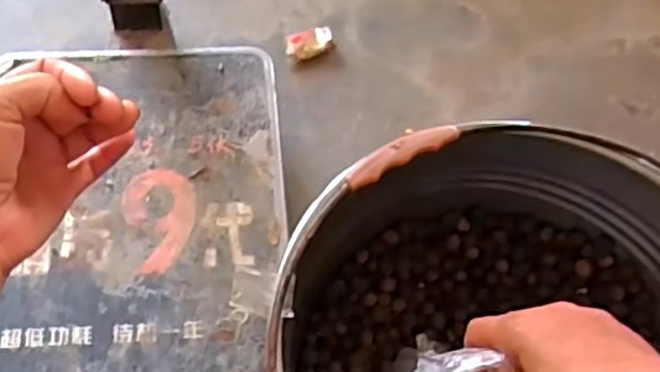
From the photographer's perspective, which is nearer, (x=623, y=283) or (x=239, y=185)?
(x=623, y=283)

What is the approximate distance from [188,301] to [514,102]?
496 mm

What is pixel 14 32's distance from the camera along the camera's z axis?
87.9 cm

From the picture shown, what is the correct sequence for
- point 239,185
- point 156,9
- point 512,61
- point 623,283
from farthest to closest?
point 512,61
point 156,9
point 239,185
point 623,283

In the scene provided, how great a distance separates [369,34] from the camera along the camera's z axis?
94.5 centimetres

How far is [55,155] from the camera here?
1.169 feet

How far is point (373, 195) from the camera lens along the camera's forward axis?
573 mm

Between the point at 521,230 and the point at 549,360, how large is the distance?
27.5 cm

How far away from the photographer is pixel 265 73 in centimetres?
77.7

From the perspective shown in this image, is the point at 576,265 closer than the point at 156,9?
Yes

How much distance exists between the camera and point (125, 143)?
0.385 meters

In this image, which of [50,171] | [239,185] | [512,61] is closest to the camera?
[50,171]

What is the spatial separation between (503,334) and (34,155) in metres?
0.255

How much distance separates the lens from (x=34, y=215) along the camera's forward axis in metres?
0.326

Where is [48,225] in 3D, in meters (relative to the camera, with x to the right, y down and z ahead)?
(-0.139, 0.019, 0.337)

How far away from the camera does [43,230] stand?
1.088 ft

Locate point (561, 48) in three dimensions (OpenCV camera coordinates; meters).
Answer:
(0.297, -0.177, 0.963)

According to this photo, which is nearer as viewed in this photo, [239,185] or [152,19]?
[239,185]

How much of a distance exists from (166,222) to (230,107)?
14.8cm

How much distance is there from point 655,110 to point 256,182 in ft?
1.730

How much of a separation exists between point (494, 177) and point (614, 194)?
0.088m

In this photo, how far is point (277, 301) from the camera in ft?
1.453

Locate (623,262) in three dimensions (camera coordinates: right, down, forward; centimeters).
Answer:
(22.7, 6.0, 58.2)
